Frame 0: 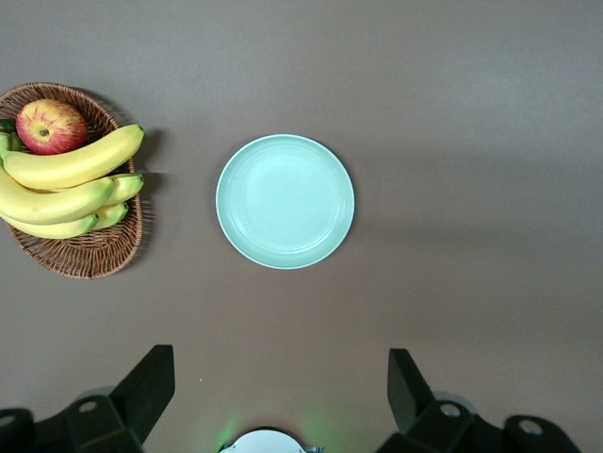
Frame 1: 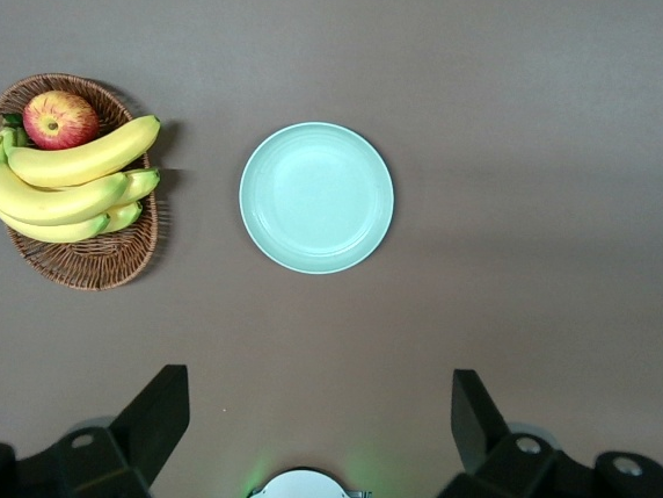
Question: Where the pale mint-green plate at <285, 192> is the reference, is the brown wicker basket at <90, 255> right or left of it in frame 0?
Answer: Left.

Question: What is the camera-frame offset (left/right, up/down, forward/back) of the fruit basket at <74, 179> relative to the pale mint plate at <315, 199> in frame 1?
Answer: 0.272 m left, then 0.018 m up, then 0.085 m back.

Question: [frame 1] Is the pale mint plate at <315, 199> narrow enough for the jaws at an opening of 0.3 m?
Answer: Yes.

